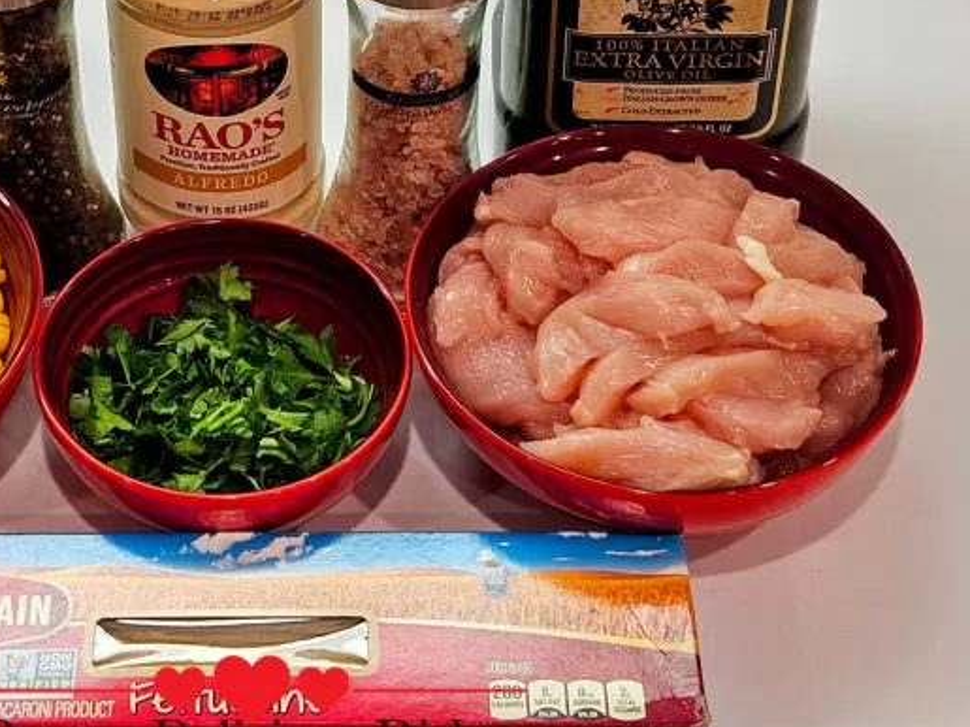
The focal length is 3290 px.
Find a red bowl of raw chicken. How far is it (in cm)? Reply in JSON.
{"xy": [663, 324], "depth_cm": 106.5}
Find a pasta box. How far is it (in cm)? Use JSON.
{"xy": [234, 671], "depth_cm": 101.6}
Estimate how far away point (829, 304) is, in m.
1.06
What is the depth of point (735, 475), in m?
1.04
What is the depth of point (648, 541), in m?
1.05
